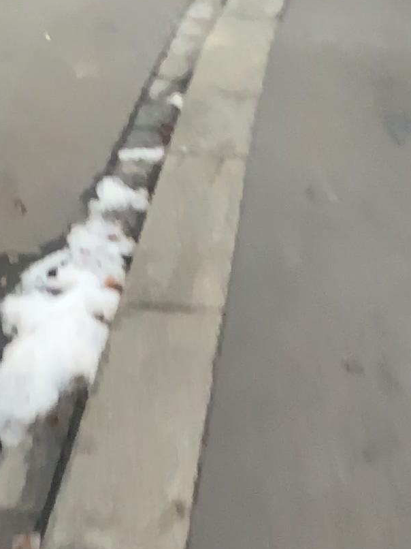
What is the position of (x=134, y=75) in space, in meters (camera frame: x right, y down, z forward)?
(-0.25, -0.70, 3.90)

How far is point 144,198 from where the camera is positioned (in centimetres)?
302

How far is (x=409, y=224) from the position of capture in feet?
9.18

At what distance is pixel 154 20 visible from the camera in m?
4.44

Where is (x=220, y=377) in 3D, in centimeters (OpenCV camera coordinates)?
(3, 21, 220)

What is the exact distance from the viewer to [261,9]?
4.55 meters

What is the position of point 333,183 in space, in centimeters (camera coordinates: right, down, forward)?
(36, -25, 300)

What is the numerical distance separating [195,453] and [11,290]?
816 mm

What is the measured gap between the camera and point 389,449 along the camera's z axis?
2.01 meters

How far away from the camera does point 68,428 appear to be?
86.3 inches

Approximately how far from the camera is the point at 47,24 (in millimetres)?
4304

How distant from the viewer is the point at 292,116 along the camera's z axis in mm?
3436

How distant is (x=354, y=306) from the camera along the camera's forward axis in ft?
8.00
